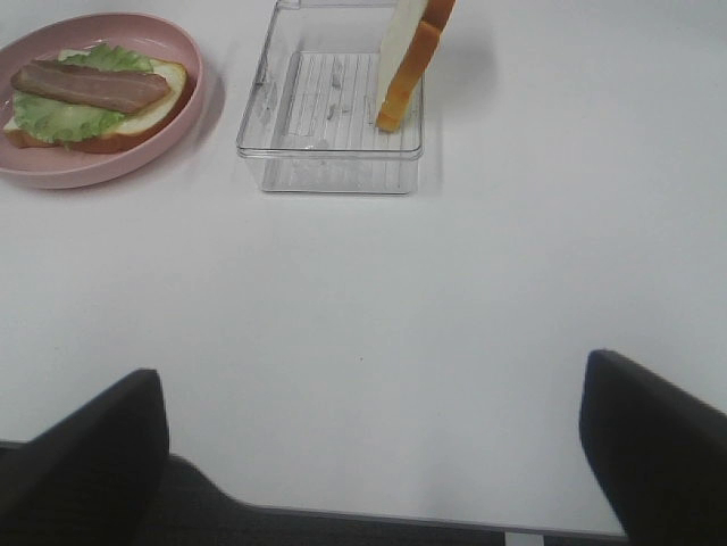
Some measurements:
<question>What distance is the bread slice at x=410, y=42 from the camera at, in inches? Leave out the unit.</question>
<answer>15.3</answer>
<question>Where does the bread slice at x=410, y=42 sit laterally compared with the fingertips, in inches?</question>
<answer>1.5 right</answer>
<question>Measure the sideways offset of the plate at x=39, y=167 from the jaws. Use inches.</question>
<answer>9.7 left</answer>
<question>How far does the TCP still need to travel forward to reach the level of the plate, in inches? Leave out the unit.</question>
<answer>13.7</answer>
